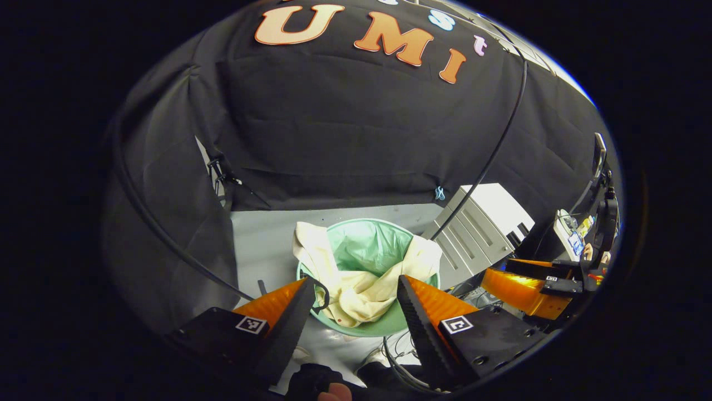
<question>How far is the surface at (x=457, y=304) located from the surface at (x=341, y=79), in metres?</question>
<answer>0.789 m</answer>
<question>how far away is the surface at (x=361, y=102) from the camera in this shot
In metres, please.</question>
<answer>0.641 m</answer>
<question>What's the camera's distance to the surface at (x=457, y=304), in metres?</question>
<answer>0.088 m</answer>
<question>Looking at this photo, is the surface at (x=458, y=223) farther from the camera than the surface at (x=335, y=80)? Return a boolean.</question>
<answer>True</answer>
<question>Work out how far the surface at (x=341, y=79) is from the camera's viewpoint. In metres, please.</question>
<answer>0.542 m</answer>
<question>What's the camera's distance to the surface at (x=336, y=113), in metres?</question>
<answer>0.669 m</answer>
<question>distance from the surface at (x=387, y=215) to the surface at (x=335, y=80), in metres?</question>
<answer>1.011 m</answer>
